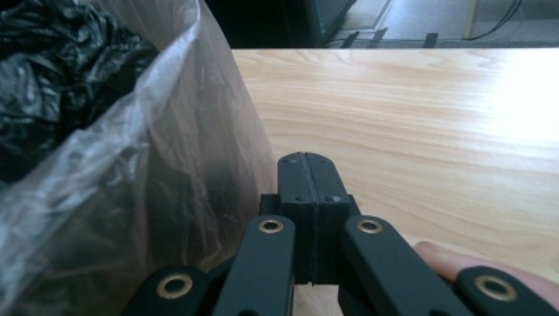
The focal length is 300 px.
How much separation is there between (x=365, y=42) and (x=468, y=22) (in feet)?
1.444

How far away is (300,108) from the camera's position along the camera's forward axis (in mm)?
291

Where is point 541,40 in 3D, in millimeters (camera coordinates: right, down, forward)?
(1014, -454, 1162)

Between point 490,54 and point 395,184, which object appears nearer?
point 395,184

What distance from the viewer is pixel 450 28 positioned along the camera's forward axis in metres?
1.385

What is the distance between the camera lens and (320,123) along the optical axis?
0.269m

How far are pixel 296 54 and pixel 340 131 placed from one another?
150 mm

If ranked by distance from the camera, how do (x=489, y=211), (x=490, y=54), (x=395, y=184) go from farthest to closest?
1. (x=490, y=54)
2. (x=395, y=184)
3. (x=489, y=211)

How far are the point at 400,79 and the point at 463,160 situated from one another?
0.344ft

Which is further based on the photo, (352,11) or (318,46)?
(352,11)

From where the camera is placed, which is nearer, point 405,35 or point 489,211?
point 489,211

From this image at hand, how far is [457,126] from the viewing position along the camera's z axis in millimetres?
225

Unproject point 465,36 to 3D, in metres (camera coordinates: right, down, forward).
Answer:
(0.812, -0.530, 1.304)

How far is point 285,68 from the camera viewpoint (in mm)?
347

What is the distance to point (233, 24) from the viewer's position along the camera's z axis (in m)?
1.351

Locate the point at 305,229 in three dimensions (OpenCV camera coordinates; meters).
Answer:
(0.007, 0.019, 0.081)

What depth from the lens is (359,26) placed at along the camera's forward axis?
5.286ft

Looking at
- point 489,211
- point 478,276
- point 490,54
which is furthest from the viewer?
point 490,54

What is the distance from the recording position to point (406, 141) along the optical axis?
228mm

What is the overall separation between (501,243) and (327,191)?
13.8cm

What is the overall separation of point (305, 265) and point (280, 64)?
0.308 m

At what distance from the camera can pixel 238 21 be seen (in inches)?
52.42

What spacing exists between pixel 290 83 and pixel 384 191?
0.167 meters
